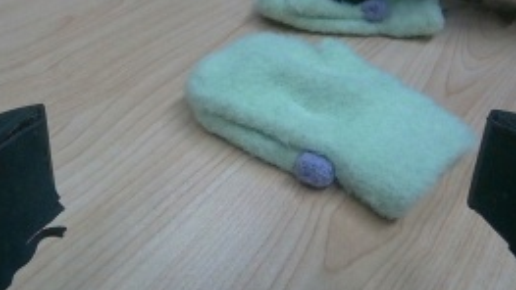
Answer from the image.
> I'm wondering whether the mitten at 289,96 is less wide than 30 cm. Reply YES or NO.
YES
